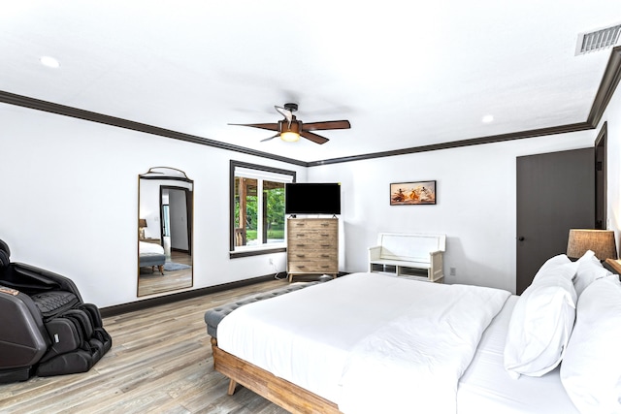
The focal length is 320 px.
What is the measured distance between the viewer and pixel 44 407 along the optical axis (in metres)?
2.12

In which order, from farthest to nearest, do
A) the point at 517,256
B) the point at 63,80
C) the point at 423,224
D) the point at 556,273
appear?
the point at 423,224 > the point at 517,256 > the point at 63,80 > the point at 556,273

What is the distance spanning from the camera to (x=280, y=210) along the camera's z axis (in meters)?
6.38

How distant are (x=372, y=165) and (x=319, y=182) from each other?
1195mm

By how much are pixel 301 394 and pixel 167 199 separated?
11.5ft

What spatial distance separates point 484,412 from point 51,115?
4428 mm

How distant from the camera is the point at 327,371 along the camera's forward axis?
1.64 metres

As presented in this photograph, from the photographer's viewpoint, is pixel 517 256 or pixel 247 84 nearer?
pixel 247 84

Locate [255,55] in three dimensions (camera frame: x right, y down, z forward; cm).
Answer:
(-40, -110, 234)

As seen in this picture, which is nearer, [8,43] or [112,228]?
[8,43]

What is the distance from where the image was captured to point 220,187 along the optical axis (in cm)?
514

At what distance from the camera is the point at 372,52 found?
7.52 ft

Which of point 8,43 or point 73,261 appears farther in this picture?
point 73,261

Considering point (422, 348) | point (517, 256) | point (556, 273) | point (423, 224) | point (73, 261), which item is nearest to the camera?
point (422, 348)

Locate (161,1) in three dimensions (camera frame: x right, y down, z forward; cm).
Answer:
(-81, -112, 175)

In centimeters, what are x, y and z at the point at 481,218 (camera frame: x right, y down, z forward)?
(254, 17, 478)

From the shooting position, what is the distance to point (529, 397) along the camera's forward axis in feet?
4.06

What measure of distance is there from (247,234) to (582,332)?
5.05 m

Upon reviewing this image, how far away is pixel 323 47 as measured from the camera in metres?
2.21

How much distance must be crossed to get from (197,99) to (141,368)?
2.49 meters

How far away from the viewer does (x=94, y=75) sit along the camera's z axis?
106 inches

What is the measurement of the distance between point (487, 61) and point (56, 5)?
284 centimetres

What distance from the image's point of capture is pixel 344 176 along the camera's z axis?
6.28 meters
